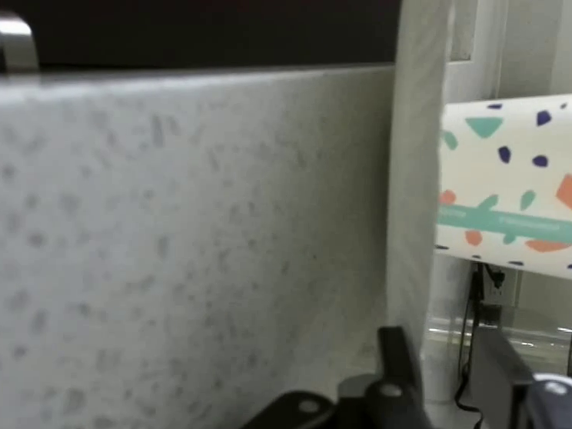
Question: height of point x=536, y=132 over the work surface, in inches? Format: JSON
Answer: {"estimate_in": 2.2}

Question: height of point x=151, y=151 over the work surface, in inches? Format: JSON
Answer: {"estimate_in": 0.0}

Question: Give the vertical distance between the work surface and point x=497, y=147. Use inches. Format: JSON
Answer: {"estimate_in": 1.7}

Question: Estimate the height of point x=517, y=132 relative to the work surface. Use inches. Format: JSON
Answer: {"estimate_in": 2.0}

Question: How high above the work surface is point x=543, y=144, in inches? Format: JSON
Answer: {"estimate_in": 2.3}

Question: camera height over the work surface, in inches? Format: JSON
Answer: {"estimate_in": 2.0}

